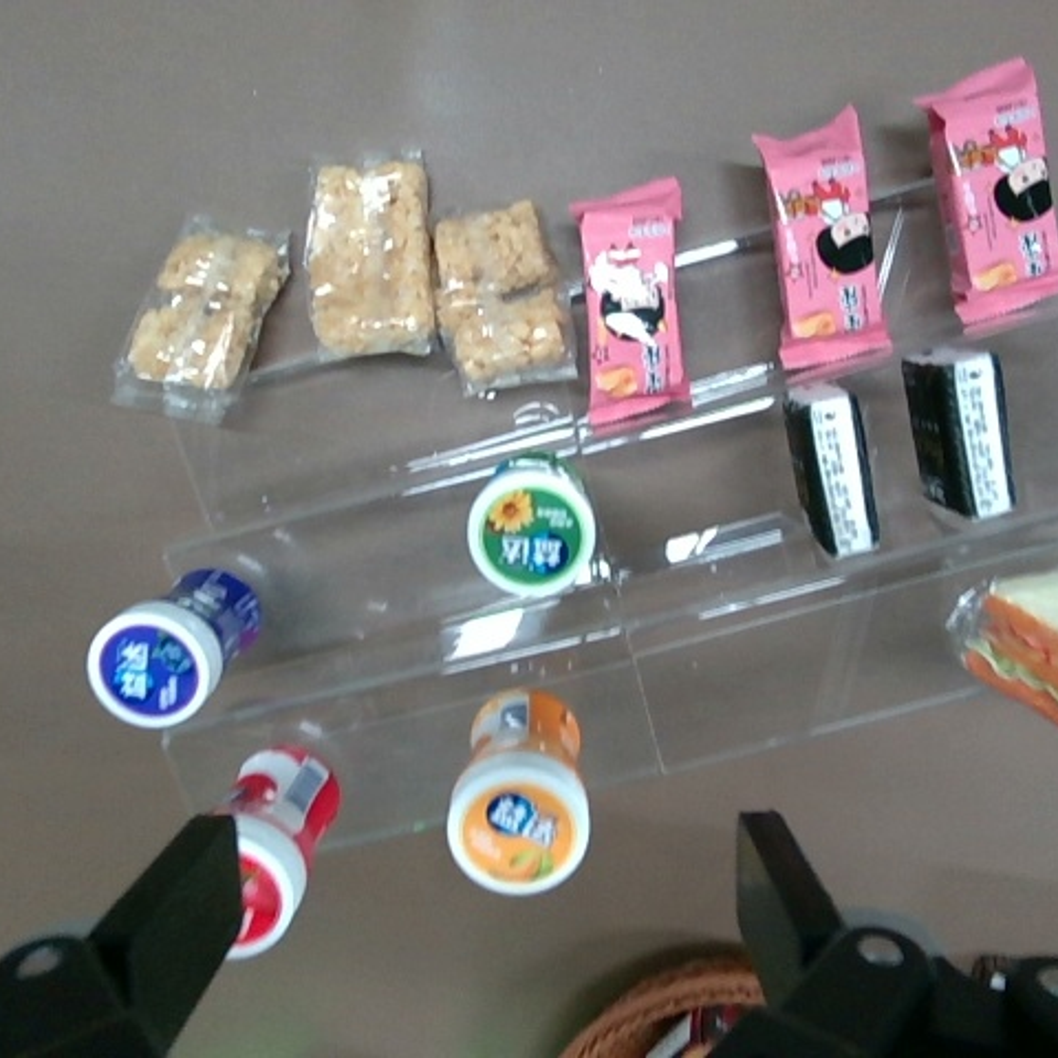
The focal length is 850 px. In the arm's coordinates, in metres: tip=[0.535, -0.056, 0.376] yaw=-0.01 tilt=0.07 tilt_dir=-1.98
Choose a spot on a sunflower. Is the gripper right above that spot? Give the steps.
Sunflower: pixel (512, 512)
Spot straight below the gripper: (543, 556)
Offset right in the image ≈ -0.012 m
Offset up in the image ≈ 0.019 m
Image right, in the arm's axes = (cos(yaw), sin(yaw)) = (cos(-0.01), sin(-0.01)) = (1.000, -0.010)
Image up, in the arm's axes = (-sin(yaw), cos(yaw)) = (0.010, 1.000)
Move = offset right × image right + offset up × image up = -0.012 × (1.000, -0.010) + 0.019 × (0.010, 1.000) = (-0.012, 0.019) m
Goal = tip + move = (0.535, -0.056) + (-0.012, 0.019) = (0.523, -0.037) m
Distance to move = √((-0.012)² + 0.019²) = 0.022 m
Lined up (within 0.02 m)? 0.022 ≥ 0.02, so no
